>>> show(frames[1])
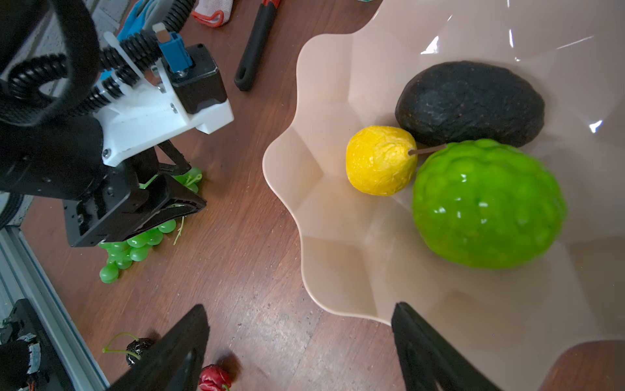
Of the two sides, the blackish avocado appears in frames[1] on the right.
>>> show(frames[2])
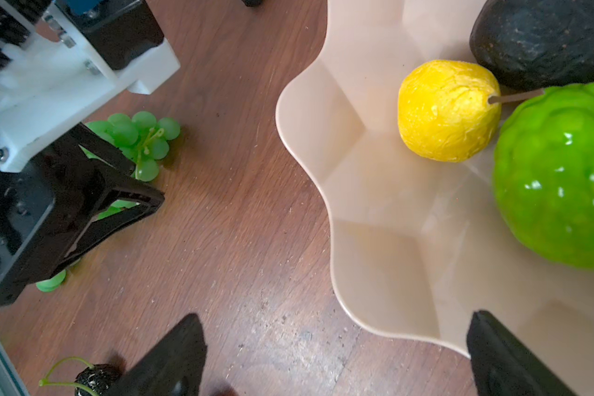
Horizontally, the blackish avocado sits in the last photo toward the right.
